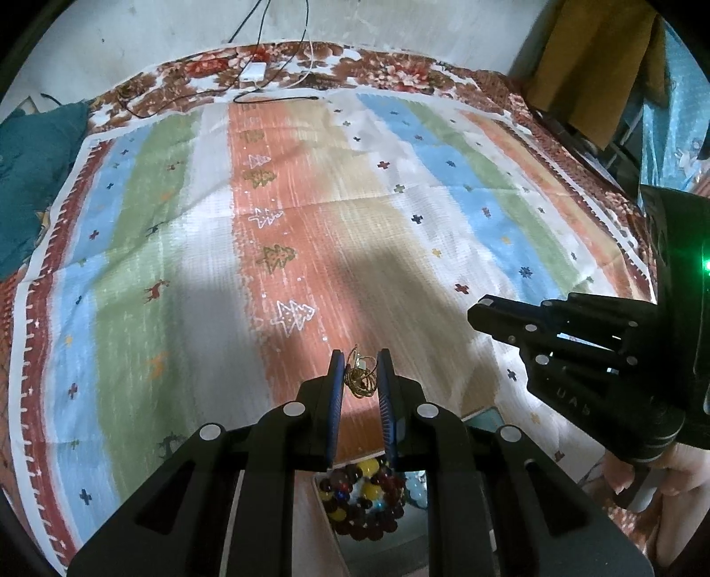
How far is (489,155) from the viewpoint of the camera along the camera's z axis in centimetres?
53.2

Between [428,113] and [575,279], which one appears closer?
[575,279]

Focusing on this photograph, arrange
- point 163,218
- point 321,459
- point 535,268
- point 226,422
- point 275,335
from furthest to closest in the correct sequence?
point 535,268 > point 163,218 > point 275,335 > point 226,422 > point 321,459

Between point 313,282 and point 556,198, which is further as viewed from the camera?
point 556,198

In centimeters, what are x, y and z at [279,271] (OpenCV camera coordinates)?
(-8.2, -2.2, 26.9)

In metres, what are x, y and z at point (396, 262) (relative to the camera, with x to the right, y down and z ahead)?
(0.042, -0.034, 0.305)

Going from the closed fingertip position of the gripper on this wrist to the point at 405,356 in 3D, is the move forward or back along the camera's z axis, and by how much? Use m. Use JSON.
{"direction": "forward", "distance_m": 0.119}

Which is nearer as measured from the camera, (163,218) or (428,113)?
(163,218)

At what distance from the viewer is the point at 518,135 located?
72.1cm

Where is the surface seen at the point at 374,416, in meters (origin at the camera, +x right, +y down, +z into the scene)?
(0.012, 0.105, 0.215)

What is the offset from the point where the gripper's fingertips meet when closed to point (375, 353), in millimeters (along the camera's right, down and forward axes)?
(14, 20, 114)

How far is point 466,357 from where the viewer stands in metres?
0.256

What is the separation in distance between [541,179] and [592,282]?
1.069ft

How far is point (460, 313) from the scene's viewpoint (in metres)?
0.283

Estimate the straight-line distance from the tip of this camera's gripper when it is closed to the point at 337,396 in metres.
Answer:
0.044

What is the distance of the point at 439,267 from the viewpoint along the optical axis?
314 mm

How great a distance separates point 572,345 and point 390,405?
0.097m

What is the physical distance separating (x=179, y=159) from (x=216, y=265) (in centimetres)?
25.1

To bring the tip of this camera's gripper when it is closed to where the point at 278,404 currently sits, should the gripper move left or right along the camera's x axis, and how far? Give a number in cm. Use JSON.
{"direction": "left", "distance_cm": 6.6}

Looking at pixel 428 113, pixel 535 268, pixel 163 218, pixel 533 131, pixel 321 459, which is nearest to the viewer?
pixel 321 459

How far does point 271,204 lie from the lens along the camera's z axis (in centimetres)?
31.6

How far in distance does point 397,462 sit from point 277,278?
0.230 m

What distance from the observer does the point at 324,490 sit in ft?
0.414

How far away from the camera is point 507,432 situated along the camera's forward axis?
6.1 cm

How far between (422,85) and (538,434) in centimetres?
95.6

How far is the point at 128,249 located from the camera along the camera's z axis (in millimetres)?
239

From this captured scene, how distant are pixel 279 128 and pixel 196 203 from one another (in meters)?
0.229
